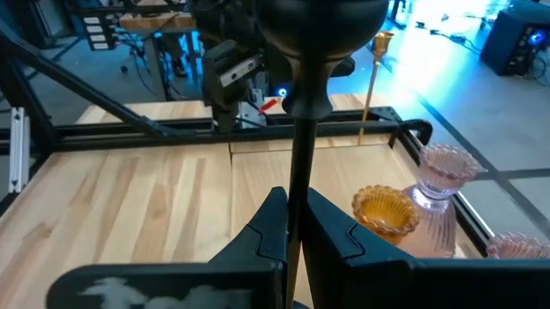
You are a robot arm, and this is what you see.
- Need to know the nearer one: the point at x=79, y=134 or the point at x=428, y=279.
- The point at x=428, y=279.
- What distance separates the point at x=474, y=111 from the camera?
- About 2434 millimetres.
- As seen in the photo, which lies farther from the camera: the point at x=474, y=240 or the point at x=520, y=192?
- The point at x=520, y=192.
